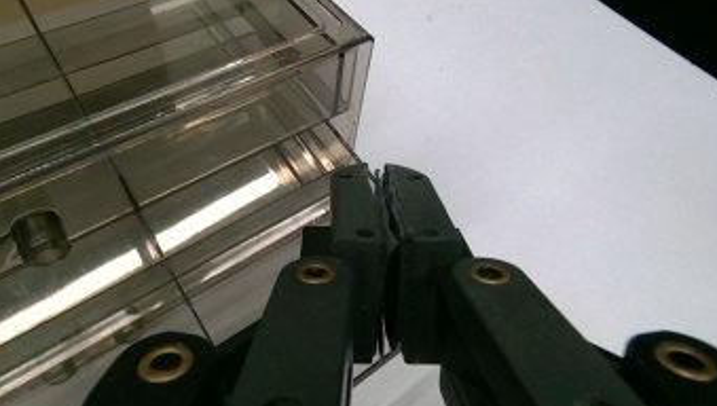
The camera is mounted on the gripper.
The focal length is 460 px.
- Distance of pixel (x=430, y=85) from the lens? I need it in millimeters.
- Close to 279 millimeters.
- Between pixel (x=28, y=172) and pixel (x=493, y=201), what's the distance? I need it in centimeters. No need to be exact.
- Just about 20 centimeters.
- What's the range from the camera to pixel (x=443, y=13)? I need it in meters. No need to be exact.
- That's 0.32 meters.
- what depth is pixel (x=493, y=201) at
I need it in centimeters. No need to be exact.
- 24 centimeters or so.
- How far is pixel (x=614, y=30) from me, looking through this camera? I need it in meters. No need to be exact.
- The depth is 0.33 meters.
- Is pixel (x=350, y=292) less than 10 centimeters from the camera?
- yes
